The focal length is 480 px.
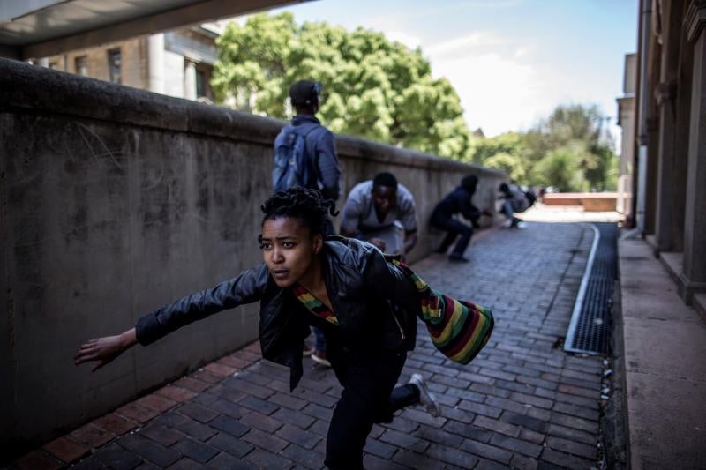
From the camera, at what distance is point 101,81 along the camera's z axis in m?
3.02

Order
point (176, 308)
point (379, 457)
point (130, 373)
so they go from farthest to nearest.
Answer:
point (130, 373)
point (379, 457)
point (176, 308)

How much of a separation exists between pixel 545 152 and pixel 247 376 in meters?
48.0

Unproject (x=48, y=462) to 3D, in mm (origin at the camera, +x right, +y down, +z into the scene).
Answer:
(-1671, 1251, 2625)

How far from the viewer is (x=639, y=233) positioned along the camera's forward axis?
28.0 ft

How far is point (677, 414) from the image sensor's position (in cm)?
230

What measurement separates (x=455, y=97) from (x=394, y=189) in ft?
73.3

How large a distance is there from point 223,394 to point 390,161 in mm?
4469

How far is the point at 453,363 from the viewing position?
3.99 metres

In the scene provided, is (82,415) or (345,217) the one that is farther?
(345,217)

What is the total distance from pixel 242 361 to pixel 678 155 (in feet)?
17.8

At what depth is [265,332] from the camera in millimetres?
2229

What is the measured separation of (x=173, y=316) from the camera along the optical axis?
211 centimetres

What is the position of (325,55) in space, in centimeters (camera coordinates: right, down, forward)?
(-136, -878, 2328)

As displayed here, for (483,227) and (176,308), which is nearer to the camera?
(176,308)

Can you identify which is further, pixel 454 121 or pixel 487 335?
pixel 454 121

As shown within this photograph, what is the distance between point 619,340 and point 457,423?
6.26 ft

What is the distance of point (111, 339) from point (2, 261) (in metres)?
0.94

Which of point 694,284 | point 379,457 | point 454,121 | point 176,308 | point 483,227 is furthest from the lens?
point 454,121

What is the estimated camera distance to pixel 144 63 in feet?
67.0

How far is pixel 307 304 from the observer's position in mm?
2215

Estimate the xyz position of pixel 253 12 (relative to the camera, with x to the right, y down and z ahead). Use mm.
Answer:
(-1355, -3036, 6520)

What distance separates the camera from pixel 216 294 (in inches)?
84.4
